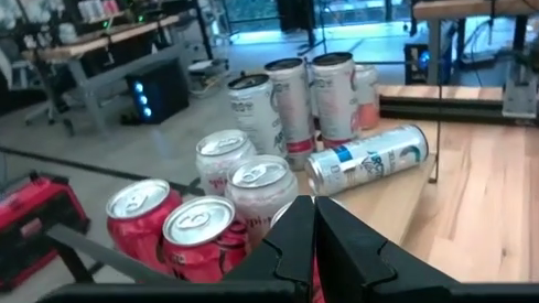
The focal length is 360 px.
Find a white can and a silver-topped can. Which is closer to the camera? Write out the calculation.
White can: at (225, 147), depth ≈ 37.2 cm
Silver-topped can: at (367, 159), depth ≈ 45.4 cm
Compare the depths: 37.2 < 45.4
Closer: white can
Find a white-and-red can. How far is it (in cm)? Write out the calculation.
Location: (333, 65)
Opposite edges: (318, 101), (356, 97)
Apparent span = sqrt((356 - 318)^2 + (101 - 97)^2) = 38 px
Real span ≈ 5.2 cm
Depth = focal length * real span / apparent span = 360 * 5.2 / 38 = 49.3 cm
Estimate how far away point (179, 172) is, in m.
2.454
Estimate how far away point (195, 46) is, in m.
4.981
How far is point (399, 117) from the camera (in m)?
0.732
